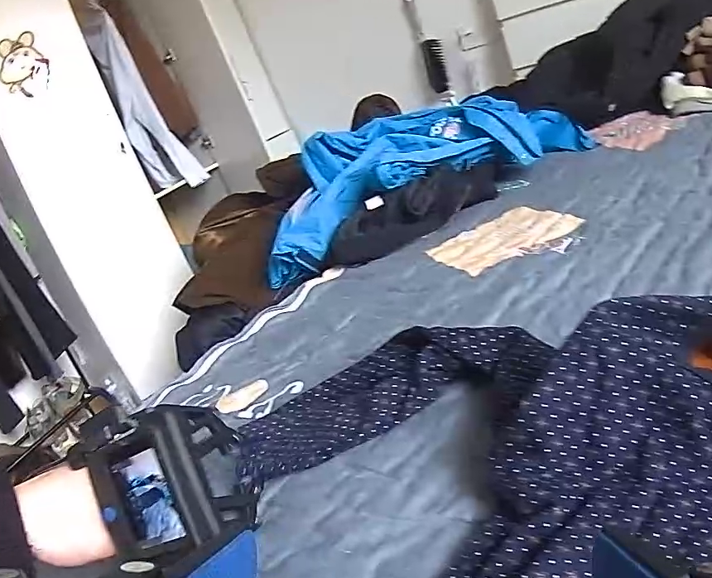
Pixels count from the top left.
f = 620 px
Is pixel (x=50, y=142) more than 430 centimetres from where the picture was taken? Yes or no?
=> no
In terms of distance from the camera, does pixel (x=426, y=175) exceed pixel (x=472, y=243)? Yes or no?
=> yes
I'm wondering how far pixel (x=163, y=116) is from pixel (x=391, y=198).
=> 148.8 centimetres
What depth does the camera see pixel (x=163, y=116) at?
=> 219.3 centimetres
